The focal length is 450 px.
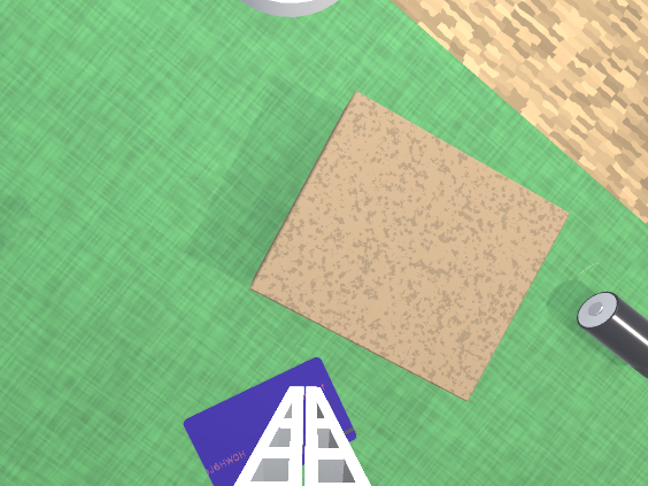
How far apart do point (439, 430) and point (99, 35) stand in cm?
29.4

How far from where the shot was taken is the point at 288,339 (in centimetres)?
25.9

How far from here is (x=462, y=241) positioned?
223mm

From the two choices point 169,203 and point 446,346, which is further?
point 169,203

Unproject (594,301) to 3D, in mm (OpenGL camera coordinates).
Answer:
(156, -34, -268)

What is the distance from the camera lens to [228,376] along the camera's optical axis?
0.844 feet

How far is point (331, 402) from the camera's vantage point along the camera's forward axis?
0.264 metres

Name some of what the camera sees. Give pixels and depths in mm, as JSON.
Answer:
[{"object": "battery", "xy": [629, 336], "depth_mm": 252}, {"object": "box", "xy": [409, 247], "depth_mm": 220}, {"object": "card", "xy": [247, 419], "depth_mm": 259}]

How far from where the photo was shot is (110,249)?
0.806ft

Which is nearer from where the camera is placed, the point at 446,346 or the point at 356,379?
the point at 446,346

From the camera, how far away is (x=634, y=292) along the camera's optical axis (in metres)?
0.279

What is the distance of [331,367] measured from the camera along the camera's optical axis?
0.263 metres

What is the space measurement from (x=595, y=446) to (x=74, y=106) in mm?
361

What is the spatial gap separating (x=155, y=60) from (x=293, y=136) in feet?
0.279

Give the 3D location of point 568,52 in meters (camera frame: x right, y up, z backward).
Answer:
(0.576, 0.450, -1.076)

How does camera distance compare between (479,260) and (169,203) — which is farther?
(169,203)

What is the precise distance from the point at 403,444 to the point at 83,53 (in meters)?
0.284

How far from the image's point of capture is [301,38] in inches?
9.76
